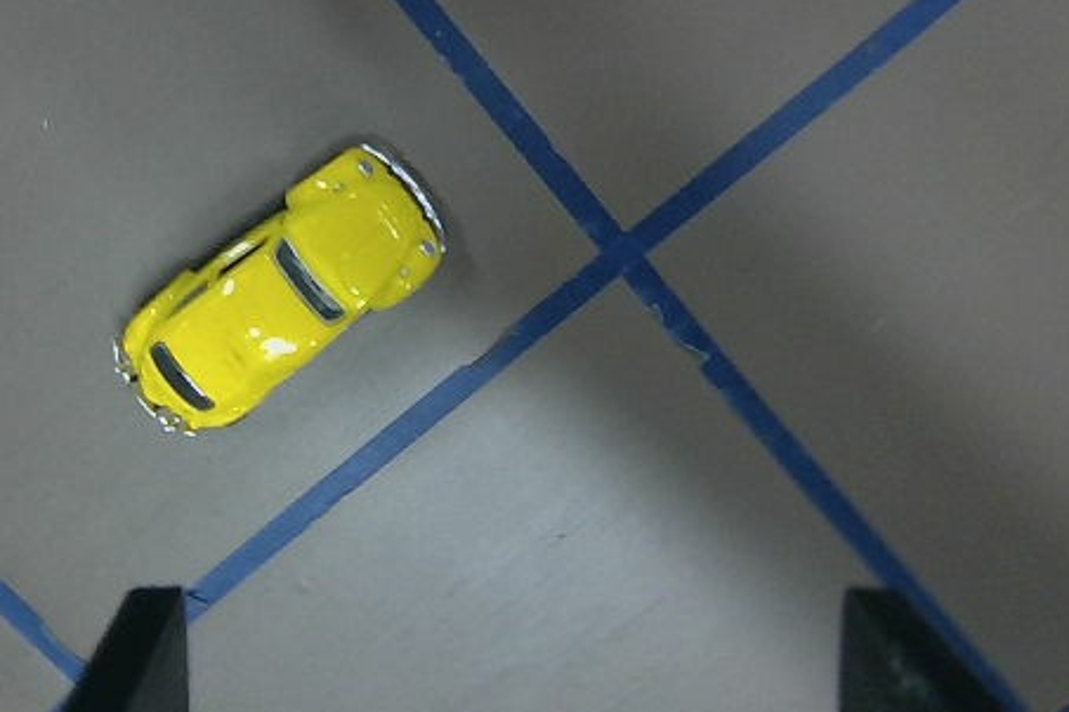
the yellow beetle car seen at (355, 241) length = 11.5 centimetres
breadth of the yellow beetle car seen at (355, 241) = 4.3 centimetres
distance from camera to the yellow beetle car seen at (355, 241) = 32.9 centimetres
